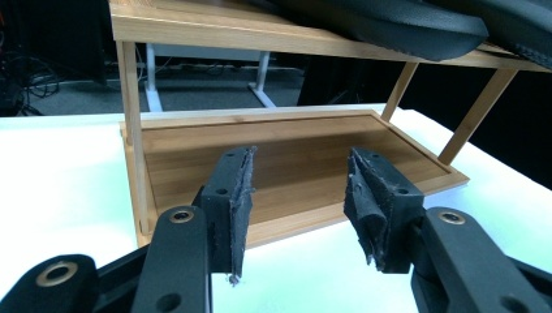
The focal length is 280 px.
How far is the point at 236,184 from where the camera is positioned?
0.266ft

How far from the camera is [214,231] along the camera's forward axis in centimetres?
7.5

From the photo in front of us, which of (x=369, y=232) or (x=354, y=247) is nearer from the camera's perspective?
(x=369, y=232)

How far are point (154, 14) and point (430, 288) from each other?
0.14 metres

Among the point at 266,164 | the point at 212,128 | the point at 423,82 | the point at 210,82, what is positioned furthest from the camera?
the point at 210,82

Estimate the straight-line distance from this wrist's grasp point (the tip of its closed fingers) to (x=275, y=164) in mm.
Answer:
254

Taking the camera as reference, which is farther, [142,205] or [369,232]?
[142,205]

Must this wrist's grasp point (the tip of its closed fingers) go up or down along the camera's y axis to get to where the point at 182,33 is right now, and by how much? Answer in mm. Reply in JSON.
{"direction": "up", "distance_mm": 62}

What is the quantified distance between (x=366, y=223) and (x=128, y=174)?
0.29m

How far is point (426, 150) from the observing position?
48.4 cm

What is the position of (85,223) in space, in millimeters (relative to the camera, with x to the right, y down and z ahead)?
(-168, 59, 246)

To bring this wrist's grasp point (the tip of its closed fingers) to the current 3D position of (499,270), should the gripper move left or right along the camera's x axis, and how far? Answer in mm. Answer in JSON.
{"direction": "right", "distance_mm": 32}

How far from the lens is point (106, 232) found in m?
0.24

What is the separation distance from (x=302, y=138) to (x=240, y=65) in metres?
2.21

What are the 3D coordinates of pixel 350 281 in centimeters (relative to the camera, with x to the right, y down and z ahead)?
(6.8, 11.4, 25.8)

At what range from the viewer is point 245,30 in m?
0.14

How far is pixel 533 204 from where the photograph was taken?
1.428 feet

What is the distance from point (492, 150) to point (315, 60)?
1049 mm

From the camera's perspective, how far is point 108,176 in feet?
0.97

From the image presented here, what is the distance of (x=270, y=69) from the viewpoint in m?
2.63

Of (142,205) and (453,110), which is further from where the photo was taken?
(453,110)

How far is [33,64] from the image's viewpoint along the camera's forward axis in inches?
64.21

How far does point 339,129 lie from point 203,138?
0.769ft

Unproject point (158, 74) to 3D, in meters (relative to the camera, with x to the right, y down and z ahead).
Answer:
(-0.874, -0.604, 2.086)

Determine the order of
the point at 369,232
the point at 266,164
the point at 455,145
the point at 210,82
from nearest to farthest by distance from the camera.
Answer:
the point at 369,232 → the point at 266,164 → the point at 455,145 → the point at 210,82

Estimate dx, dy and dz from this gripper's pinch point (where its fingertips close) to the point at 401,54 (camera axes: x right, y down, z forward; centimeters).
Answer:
(7.7, -7.8, 8.1)

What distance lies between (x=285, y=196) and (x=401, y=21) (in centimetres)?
22.0
